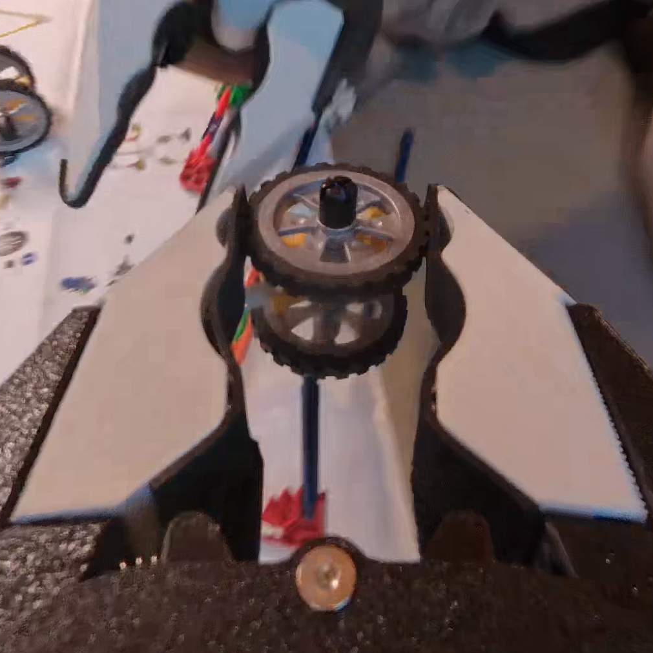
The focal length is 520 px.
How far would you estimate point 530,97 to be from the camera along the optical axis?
0.301 m

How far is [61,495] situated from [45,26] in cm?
36.0

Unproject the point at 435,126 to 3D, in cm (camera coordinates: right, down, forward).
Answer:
(6.4, -11.9, 29.0)

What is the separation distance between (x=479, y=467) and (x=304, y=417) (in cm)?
10.9

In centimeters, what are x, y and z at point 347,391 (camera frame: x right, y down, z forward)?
(1.0, 2.5, 22.9)

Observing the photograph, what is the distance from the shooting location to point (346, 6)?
176mm

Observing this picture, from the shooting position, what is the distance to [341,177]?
120 millimetres

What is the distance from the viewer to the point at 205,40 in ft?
0.679

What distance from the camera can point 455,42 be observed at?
0.320 m

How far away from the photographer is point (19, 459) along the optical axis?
0.235 feet

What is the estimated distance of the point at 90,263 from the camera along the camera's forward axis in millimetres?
251

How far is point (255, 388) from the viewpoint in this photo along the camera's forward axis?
0.229 meters

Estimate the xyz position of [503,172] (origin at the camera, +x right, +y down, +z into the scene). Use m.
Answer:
(0.099, -0.087, 0.277)

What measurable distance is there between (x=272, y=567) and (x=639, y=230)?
0.277 metres

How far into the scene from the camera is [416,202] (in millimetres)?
128

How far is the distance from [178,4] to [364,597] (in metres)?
0.177
